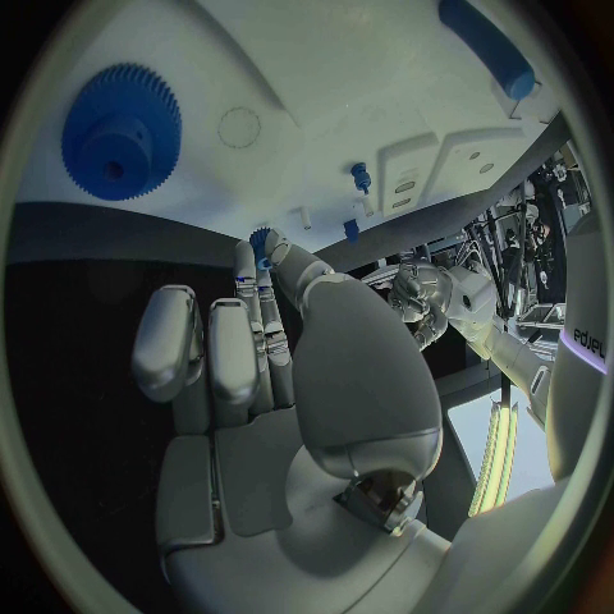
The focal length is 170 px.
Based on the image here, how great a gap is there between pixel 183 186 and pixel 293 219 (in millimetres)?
121

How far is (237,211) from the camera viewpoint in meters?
0.14

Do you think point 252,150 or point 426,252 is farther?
point 426,252

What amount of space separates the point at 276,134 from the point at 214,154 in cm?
3.8

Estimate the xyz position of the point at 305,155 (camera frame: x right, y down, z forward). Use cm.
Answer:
(0.2, -8.5, 10.3)

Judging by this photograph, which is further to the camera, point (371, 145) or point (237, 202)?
point (237, 202)

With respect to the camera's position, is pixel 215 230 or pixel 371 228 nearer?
pixel 215 230

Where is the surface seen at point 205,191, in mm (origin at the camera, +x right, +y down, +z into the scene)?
(-70, -67, 101)

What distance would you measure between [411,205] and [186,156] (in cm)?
25.2

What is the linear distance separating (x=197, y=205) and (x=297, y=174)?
8.1 centimetres

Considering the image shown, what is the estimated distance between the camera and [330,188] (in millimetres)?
149

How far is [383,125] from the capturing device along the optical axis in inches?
3.33

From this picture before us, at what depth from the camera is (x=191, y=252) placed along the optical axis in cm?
17.9

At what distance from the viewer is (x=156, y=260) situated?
15.7cm

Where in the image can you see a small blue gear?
[260,244]

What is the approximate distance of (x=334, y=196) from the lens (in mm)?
162

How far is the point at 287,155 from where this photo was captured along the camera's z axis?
3.89 inches

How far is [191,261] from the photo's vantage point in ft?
0.65
